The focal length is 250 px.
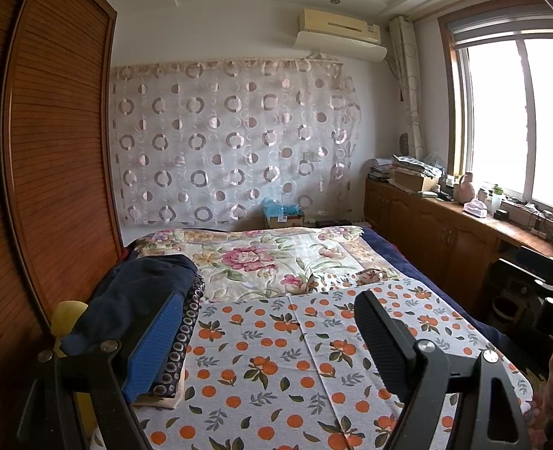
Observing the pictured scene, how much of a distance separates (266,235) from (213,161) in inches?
34.39

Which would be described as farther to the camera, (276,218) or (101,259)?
(276,218)

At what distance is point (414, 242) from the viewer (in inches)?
65.29

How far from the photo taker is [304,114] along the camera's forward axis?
1934 mm

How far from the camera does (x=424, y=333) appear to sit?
372mm

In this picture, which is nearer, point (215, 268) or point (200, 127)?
point (215, 268)

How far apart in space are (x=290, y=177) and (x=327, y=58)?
113.2 cm

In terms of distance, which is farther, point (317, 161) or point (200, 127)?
point (317, 161)

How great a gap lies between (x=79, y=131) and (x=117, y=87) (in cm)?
122.4

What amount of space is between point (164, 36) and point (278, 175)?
1.581 m

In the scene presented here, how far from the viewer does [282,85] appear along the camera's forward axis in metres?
1.831

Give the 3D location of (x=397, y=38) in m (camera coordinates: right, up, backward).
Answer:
(1.108, 1.692, -1.635)

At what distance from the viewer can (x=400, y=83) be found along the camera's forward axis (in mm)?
1824

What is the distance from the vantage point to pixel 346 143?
6.809ft

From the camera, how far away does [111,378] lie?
54mm

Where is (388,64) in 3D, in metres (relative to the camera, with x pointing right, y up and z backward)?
(1.094, 1.550, -1.914)

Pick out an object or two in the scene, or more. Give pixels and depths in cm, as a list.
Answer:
- orange-print sheet (273, 383): 29.5 cm

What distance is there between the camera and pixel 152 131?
1.744 meters
